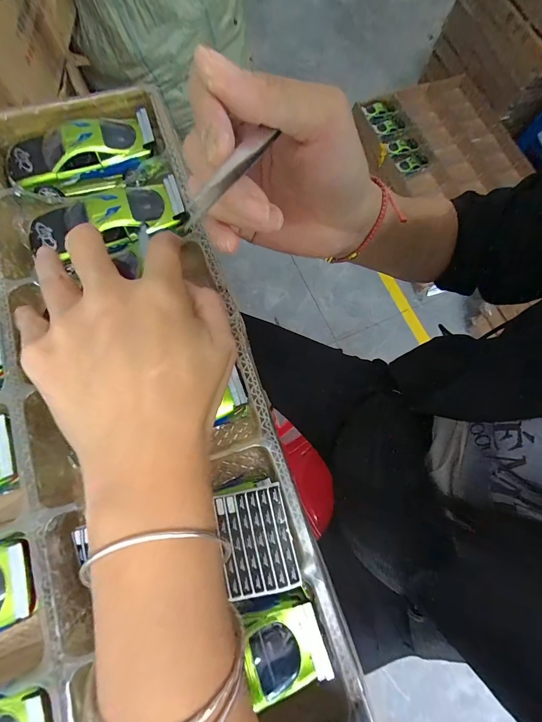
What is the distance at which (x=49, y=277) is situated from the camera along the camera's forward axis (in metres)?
0.167

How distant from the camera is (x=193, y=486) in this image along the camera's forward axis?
0.442ft

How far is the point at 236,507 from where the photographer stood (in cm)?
19.2

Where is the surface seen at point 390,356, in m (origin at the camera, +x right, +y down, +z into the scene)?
(0.416, -0.017, 1.110)

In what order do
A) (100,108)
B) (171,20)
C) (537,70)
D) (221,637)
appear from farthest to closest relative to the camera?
(537,70)
(171,20)
(100,108)
(221,637)

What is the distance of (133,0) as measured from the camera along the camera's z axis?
61.3 cm

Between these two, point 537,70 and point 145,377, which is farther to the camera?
point 537,70

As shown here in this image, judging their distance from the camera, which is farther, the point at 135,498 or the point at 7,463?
the point at 7,463

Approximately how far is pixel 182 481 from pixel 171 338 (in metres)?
0.062

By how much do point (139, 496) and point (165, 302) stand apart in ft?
0.270

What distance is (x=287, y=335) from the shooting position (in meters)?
0.569

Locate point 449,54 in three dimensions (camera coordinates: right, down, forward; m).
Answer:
(0.670, -1.154, 1.196)

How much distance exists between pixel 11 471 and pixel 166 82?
919 mm

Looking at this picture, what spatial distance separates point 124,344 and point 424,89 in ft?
4.538

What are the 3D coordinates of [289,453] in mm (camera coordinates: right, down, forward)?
(36, 180, 619)

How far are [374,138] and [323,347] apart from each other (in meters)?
0.889

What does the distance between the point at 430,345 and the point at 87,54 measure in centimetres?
91.9

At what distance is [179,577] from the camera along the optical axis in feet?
0.393

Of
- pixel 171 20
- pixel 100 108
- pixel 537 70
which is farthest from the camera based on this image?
pixel 537 70

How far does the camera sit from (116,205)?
0.250 meters

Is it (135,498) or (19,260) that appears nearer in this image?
(135,498)

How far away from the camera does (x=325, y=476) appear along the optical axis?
597 mm

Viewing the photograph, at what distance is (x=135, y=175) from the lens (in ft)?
0.972
